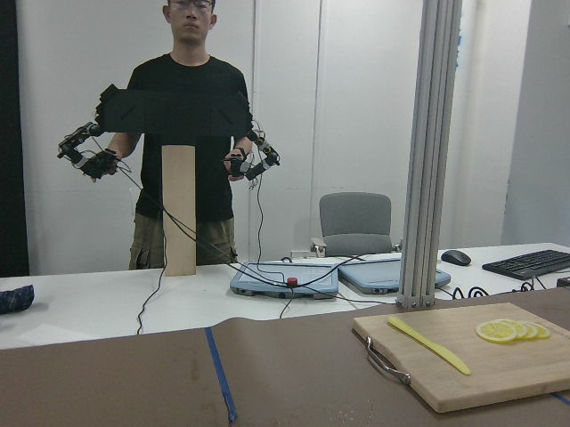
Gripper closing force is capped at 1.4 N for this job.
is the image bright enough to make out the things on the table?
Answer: Yes, the room is evenly lit and the items on the table are easy to make out.
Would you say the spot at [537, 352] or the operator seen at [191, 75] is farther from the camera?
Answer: That's the operator seen at [191, 75].
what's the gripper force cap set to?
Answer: 1.4 N
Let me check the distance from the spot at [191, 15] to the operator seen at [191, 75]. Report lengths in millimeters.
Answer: They're about 201 mm apart.
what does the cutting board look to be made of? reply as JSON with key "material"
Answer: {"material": "wood"}
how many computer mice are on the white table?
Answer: Just one
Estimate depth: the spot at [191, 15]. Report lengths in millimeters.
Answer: It's 1249 mm away.
